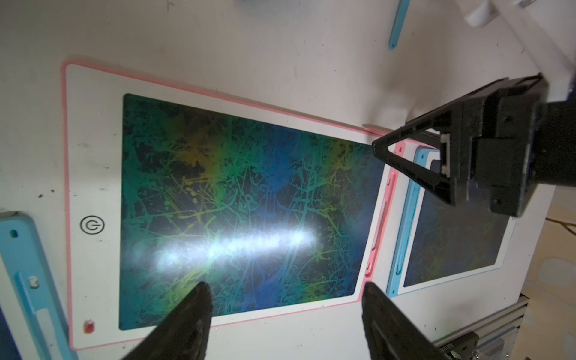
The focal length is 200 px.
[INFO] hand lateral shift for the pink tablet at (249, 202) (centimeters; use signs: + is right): -3.2
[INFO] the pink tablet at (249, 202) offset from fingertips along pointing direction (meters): 0.085
